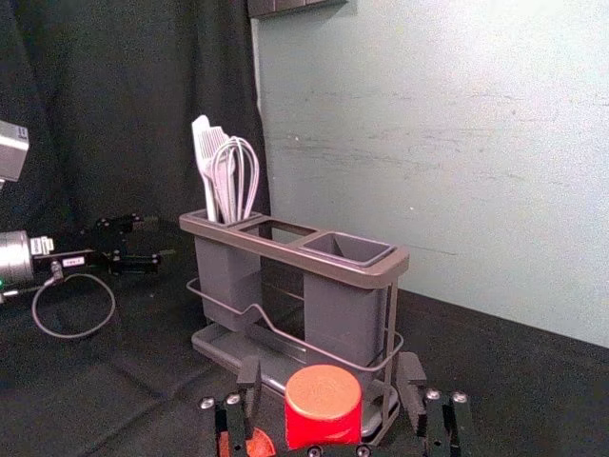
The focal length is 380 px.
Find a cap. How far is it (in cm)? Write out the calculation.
Location: (324, 400)
Edges: (284, 407), (361, 405)
Apparent span = √((361 − 284)² + (407 − 405)²) = 77 px
True span ≈ 2.8 cm
Depth = focal length × true span / apparent span = 380 × 2.8 / 77 = 13.8 cm
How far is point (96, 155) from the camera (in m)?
0.81
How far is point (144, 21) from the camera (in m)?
0.79
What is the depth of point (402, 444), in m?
0.31
